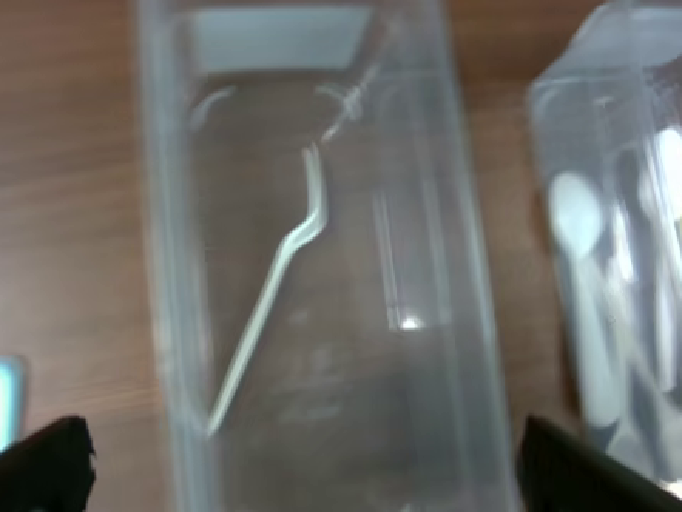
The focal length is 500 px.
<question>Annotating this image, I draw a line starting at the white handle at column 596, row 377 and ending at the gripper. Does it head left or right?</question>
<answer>left</answer>
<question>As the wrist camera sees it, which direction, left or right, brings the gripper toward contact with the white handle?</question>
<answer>right</answer>
